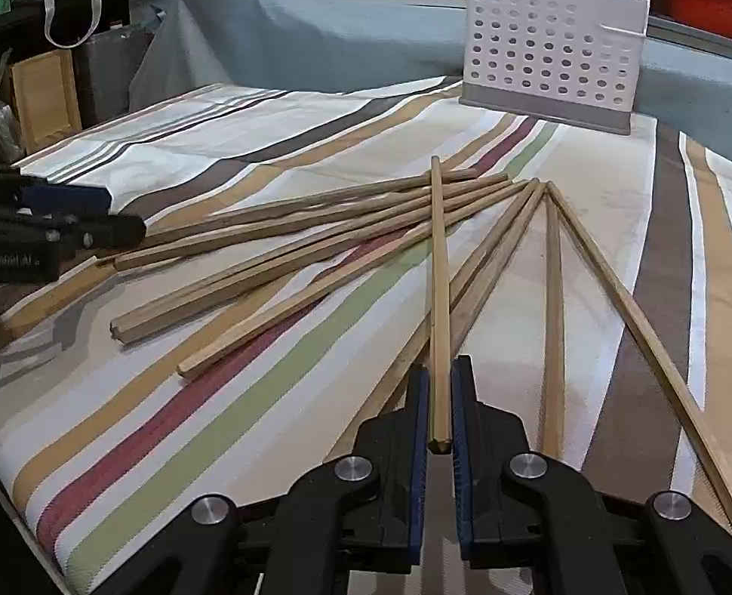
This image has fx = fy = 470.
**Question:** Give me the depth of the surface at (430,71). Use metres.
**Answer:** approximately 0.588 metres

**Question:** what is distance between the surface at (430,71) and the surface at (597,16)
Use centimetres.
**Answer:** approximately 29.2 centimetres

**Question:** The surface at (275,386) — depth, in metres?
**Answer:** approximately 0.160 metres

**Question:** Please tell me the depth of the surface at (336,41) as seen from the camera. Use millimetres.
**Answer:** approximately 634 millimetres

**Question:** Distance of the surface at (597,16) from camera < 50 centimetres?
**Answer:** yes

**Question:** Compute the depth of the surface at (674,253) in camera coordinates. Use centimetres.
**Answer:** approximately 21.5 centimetres

